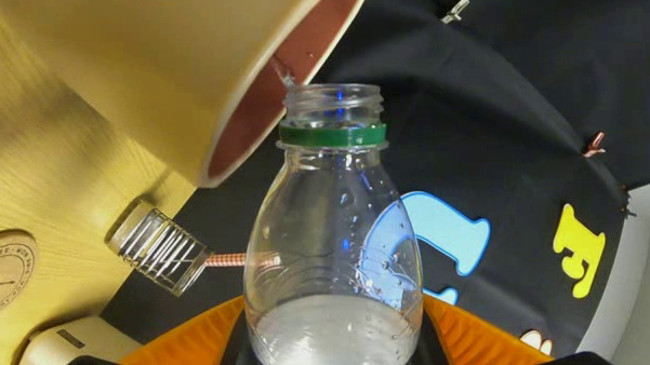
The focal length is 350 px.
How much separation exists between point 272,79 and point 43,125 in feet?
0.477

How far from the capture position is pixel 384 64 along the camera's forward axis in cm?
83.9

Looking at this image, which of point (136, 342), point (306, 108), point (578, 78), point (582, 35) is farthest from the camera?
point (578, 78)

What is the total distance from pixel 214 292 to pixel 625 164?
56.07 inches

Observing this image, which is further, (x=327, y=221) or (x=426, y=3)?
(x=426, y=3)

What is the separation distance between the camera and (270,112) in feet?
0.398

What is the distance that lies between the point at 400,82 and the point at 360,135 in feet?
2.763

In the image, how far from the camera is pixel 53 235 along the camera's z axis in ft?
0.743

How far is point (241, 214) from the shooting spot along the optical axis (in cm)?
66.9

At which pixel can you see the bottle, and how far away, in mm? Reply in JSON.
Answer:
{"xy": [333, 267], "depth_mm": 97}

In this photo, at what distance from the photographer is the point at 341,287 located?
0.097 metres

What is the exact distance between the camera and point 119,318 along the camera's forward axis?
0.544 meters

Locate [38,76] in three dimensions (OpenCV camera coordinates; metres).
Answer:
(-0.143, -0.055, 0.125)

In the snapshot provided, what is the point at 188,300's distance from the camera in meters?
0.598

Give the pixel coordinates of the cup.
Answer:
(180, 17)

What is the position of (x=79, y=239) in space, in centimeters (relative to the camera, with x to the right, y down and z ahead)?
(-23.1, 6.7, 27.3)

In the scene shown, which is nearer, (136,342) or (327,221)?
(327,221)

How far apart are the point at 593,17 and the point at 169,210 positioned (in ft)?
3.290

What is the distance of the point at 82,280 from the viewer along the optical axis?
0.325 m
